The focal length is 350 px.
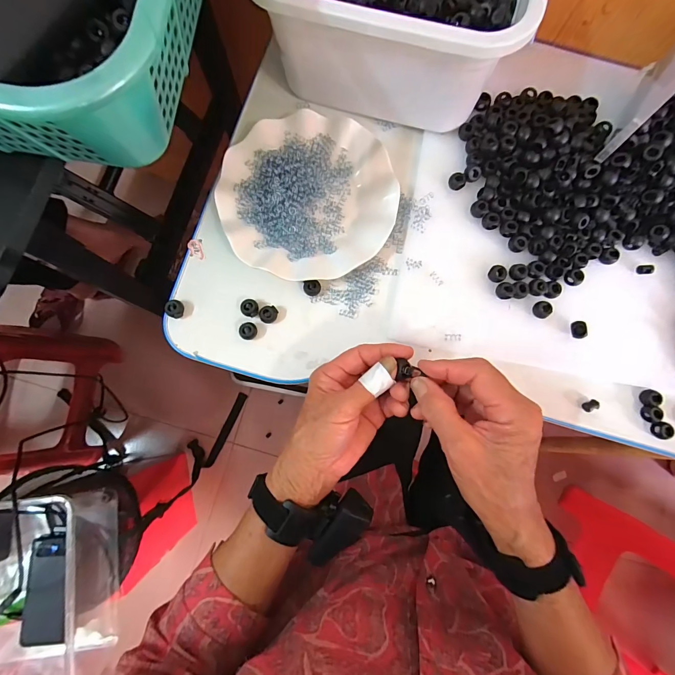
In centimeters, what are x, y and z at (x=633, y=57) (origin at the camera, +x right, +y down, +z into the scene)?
(35.5, -33.6, 41.6)

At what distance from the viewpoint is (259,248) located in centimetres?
35.4

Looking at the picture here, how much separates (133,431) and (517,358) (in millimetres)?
1005

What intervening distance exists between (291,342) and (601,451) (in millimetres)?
704

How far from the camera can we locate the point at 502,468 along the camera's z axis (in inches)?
9.03

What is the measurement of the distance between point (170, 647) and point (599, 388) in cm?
45.5

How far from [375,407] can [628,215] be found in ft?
1.10

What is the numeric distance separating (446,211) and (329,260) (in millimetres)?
137

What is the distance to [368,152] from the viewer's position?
0.38 m

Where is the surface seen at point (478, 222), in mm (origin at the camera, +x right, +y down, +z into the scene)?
(151, -123, 373)

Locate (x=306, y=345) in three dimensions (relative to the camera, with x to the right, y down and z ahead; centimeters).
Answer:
(-3.2, 0.8, 35.6)

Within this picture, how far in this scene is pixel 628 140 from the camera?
13.49 inches

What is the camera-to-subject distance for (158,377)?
94.7 centimetres

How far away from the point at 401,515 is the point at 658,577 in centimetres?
96.1

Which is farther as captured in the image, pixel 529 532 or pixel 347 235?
pixel 347 235

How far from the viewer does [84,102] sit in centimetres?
17.8

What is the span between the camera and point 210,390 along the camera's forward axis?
96.9cm

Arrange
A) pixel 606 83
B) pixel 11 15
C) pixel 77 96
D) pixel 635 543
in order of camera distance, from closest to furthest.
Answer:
1. pixel 77 96
2. pixel 11 15
3. pixel 606 83
4. pixel 635 543

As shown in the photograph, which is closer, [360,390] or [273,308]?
[360,390]

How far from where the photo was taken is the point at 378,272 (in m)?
0.37

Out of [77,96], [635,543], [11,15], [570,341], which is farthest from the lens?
[635,543]

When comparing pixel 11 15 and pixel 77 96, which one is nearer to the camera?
pixel 77 96

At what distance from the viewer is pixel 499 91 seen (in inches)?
15.31
